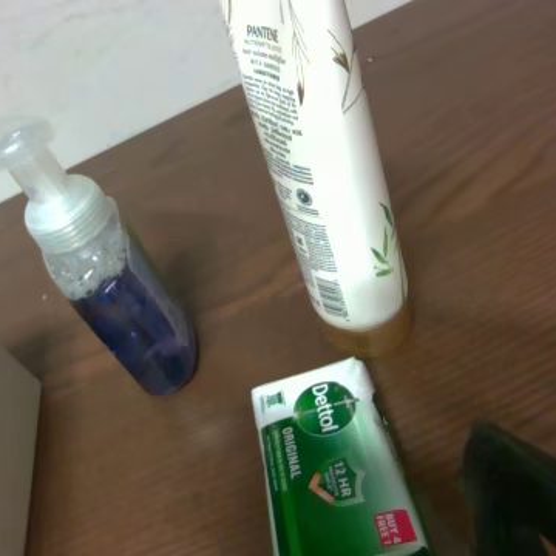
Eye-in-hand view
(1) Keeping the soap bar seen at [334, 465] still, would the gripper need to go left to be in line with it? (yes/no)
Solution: no
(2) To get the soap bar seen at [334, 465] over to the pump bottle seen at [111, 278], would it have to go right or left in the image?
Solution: left
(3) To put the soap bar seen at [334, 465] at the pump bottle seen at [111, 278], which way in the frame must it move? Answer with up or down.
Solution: up
